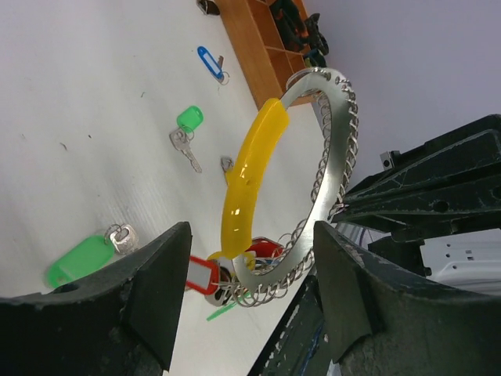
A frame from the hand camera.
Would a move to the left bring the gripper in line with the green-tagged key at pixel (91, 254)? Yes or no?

Yes.

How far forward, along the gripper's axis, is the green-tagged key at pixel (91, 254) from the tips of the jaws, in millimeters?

21 mm.

